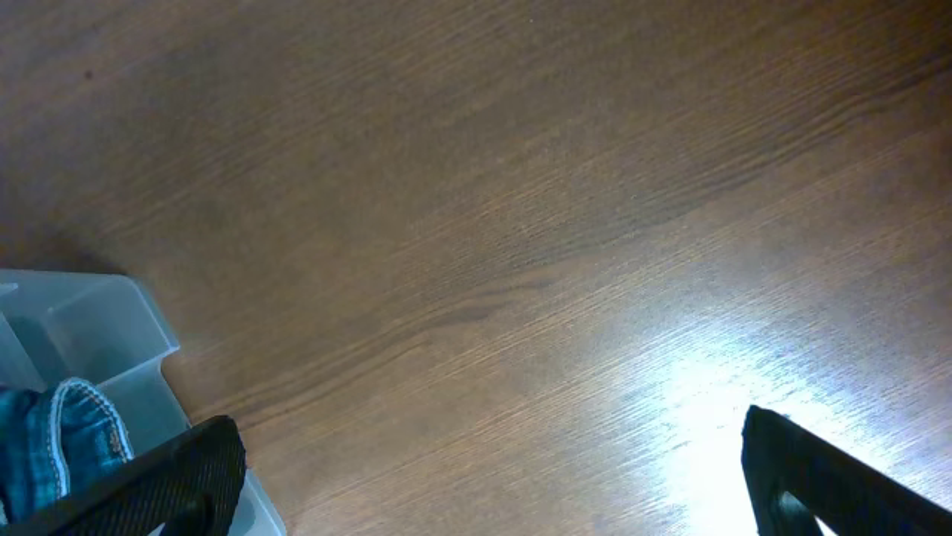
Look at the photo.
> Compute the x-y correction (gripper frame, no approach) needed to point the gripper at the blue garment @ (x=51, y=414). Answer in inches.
left: 8.1 in and down: 3.6 in
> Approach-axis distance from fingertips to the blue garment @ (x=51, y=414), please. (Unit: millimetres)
109 mm
